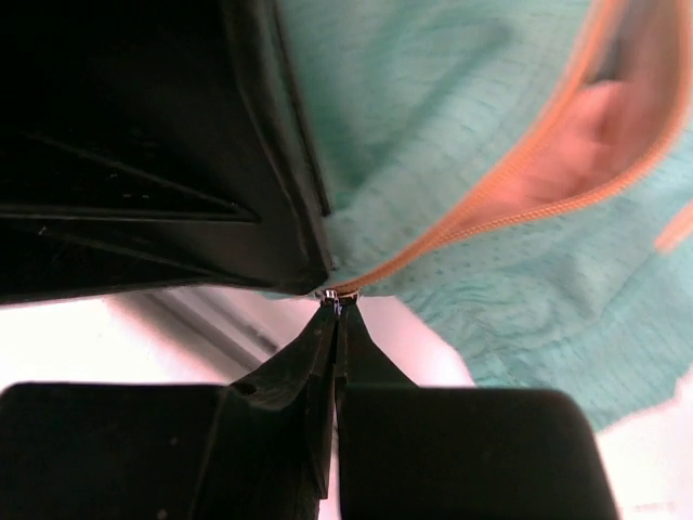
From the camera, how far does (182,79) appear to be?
0.049 m

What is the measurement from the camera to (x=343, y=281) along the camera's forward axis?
0.364 feet

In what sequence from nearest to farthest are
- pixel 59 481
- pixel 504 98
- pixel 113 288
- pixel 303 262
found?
1. pixel 59 481
2. pixel 113 288
3. pixel 303 262
4. pixel 504 98

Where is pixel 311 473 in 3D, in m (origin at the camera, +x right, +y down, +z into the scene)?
(-0.007, 0.033, 0.064)

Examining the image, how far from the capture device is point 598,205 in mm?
169

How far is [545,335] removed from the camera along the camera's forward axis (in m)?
0.193

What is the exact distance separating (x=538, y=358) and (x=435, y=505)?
0.619ft

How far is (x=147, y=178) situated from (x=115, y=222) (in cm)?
1.5

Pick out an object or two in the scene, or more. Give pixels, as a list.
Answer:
- slider (329,295)

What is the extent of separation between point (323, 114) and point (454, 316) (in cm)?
11.8

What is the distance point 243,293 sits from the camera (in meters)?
0.195

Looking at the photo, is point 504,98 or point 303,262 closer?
point 303,262

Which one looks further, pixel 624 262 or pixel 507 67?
pixel 624 262

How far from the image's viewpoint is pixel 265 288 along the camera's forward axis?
100 mm

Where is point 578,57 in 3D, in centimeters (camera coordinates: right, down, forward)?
(6.6, -5.9, 12.5)

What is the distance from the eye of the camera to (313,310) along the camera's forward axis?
0.202 metres

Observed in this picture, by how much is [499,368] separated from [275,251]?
0.520ft

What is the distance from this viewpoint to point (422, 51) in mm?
130
